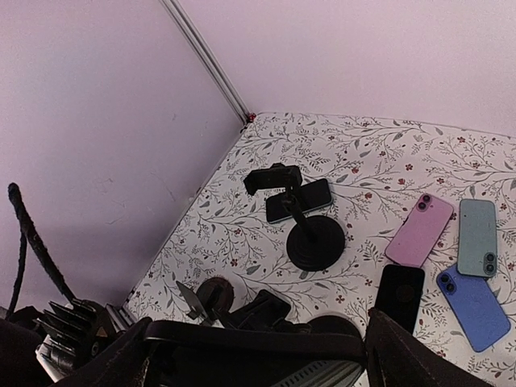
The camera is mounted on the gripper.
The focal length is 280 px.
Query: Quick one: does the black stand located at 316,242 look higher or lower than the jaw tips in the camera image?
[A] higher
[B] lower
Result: A
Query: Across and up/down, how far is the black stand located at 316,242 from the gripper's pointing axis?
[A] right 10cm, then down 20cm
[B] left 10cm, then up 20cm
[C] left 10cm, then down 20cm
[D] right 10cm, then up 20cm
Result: A
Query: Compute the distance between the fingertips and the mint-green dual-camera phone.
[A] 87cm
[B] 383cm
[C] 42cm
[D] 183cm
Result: C
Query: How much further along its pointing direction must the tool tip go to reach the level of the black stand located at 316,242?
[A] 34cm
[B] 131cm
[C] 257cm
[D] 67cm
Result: A
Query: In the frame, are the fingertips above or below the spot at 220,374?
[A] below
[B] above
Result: B
